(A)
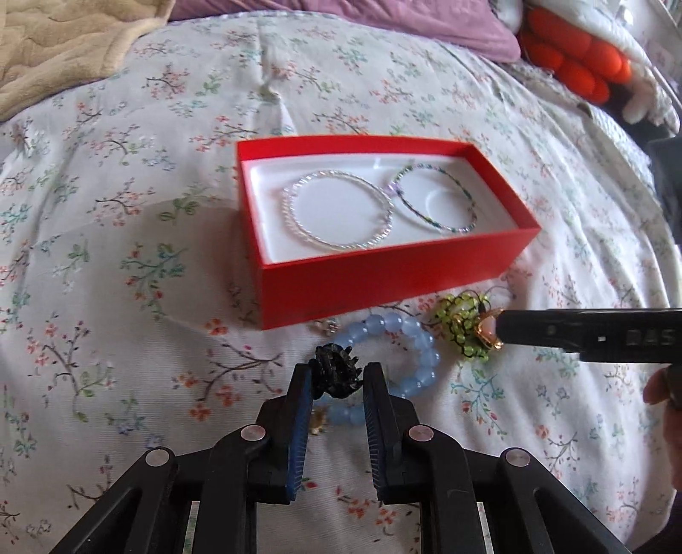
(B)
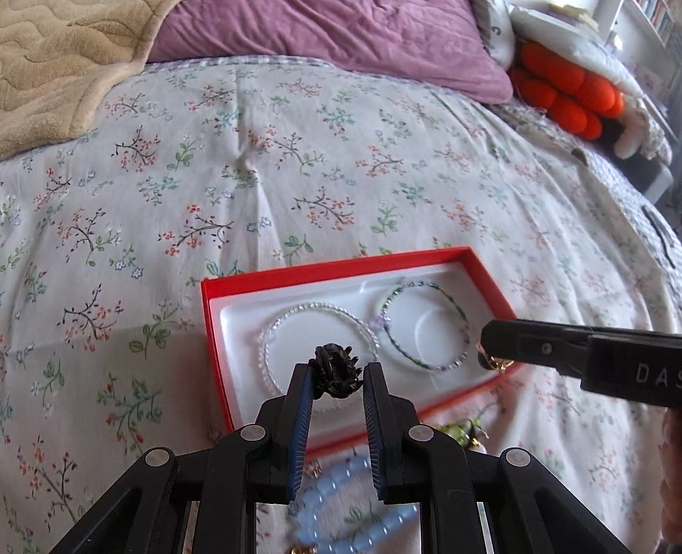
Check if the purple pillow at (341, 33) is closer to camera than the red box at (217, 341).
no
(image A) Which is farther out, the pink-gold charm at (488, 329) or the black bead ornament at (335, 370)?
I think the pink-gold charm.
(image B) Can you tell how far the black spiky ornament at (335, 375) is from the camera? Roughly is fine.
Looks like 5 inches.
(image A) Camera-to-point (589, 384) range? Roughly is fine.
Roughly 7 inches from the viewpoint.
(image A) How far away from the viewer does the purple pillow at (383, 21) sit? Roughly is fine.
18 inches from the camera.
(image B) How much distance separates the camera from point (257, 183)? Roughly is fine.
It's roughly 10 inches from the lens.
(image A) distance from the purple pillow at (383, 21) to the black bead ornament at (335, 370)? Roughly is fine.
That's roughly 26 inches.
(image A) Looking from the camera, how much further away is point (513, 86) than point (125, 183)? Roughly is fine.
Depth difference is 8 inches.
